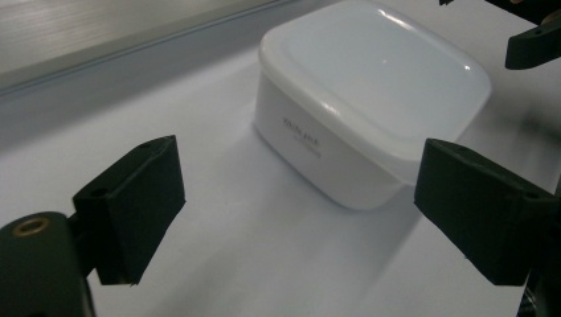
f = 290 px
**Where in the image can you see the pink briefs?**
I can't find the pink briefs in this picture.

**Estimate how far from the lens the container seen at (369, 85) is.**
15.0 centimeters.

